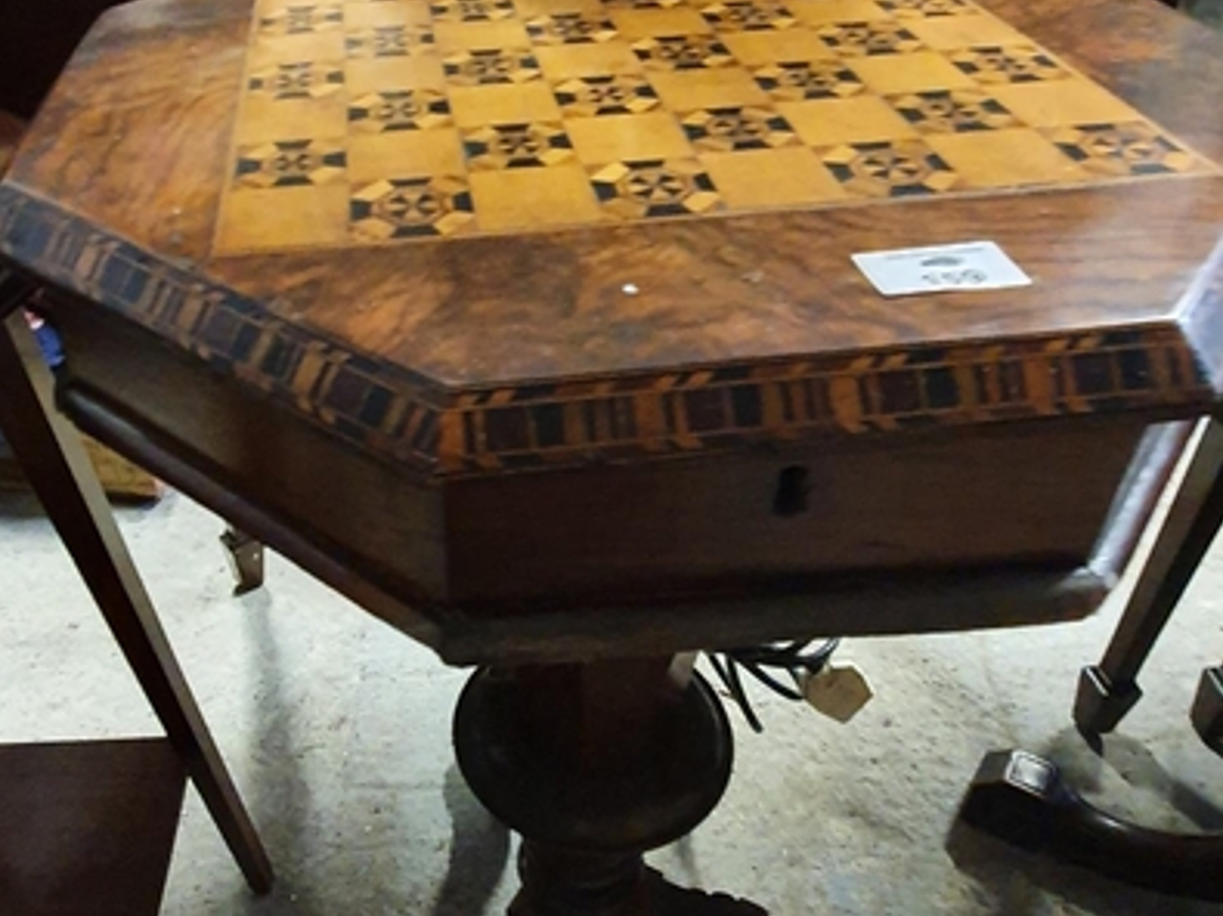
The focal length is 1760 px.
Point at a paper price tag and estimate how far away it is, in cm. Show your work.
Pixel: (942, 270)
Edge pixels: (859, 267), (1020, 270)
Size in pixels = √((1020 − 859)² + (270 − 267)²) = 161 px
Actual size ≈ 4.9 cm
Depth = focal length × actual size ÷ size in pixels = 1760 × 4.9 ÷ 161 = 53.6 cm
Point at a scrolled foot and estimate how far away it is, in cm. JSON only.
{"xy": [1178, 858], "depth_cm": 97.6}
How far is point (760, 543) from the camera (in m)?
0.541
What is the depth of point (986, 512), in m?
0.548
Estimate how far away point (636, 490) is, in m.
0.525
